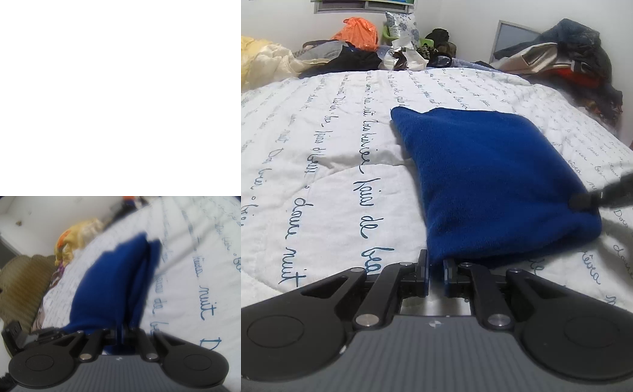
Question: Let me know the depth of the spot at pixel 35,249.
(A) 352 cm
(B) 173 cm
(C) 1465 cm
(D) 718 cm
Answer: (B)

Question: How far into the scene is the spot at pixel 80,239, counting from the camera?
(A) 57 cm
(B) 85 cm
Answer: (B)

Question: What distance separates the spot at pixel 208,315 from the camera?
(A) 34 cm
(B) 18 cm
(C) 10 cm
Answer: (C)

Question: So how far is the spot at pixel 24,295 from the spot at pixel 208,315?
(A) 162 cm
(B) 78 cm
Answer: (A)

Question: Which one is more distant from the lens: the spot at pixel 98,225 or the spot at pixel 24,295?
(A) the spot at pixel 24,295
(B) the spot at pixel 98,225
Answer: (A)

